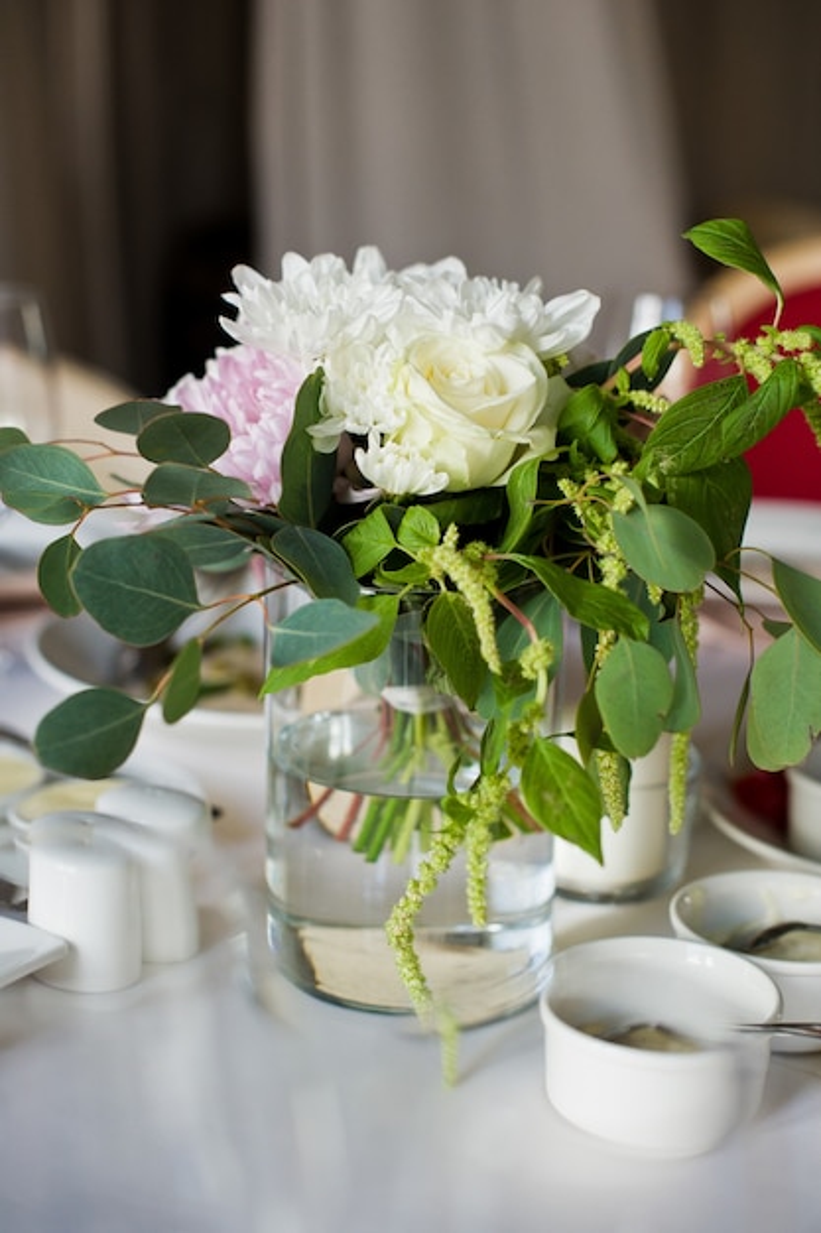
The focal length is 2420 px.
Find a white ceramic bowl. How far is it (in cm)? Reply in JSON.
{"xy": [656, 1076], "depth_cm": 85.4}
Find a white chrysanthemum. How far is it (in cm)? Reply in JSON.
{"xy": [312, 304], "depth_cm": 88.0}
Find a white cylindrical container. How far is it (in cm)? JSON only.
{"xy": [85, 907], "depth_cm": 95.1}
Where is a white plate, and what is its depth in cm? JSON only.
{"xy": [117, 670], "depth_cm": 135.3}
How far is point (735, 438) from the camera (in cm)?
84.0
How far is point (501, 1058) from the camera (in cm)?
93.0
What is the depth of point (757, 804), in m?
1.136
